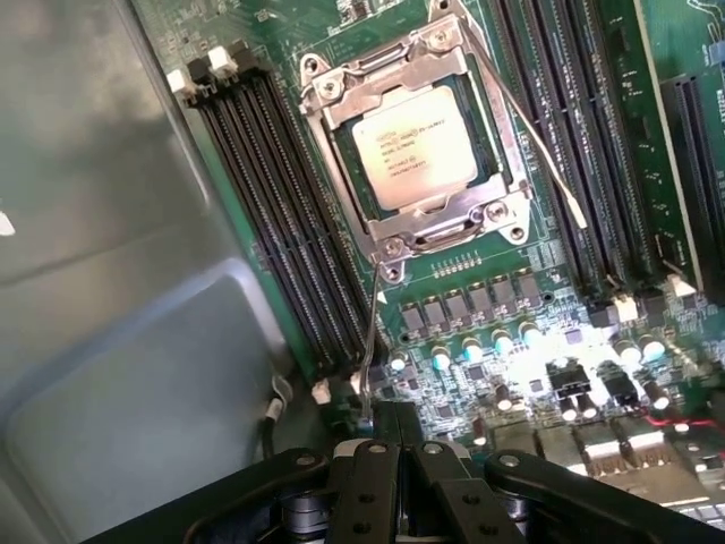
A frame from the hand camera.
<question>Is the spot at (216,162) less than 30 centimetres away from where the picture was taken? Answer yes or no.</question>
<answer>yes</answer>
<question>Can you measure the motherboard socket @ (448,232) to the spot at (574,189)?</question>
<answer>5.3 centimetres</answer>
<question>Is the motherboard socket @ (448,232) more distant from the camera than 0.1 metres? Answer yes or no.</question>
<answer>yes</answer>
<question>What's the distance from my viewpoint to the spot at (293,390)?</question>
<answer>21.9 centimetres</answer>
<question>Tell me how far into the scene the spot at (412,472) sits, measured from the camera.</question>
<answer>10.5 centimetres</answer>
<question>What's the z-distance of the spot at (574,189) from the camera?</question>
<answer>17.7 centimetres</answer>
